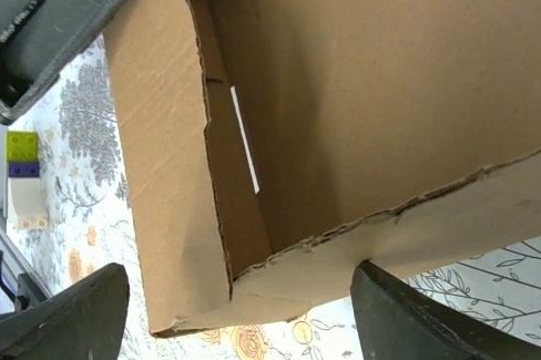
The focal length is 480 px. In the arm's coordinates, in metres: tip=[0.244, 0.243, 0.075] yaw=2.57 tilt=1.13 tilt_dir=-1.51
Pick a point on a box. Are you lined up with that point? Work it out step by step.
Box: pixel (463, 78)
Spot straight below the gripper: (239, 272)
Offset right in the picture ≈ 0.037 m
Offset up in the picture ≈ 0.062 m
Picture right, in the arm's axes = (cos(yaw), sin(yaw)) = (cos(2.57), sin(2.57)) = (-0.841, 0.541)
Picture up, in the arm's axes = (-sin(yaw), cos(yaw)) = (-0.541, -0.841)
Move = offset right * picture right + offset up * picture up = 0.037 * (-0.841, 0.541) + 0.062 * (-0.541, -0.841) = (-0.065, -0.032) m
Goal = tip + move = (0.244, 0.243) + (-0.065, -0.032) = (0.179, 0.211) m
Distance to move = sqrt((-0.065)^2 + (-0.032)^2) = 0.072 m
Lined up (within 0.02 m)? 0.072 >= 0.02, so no
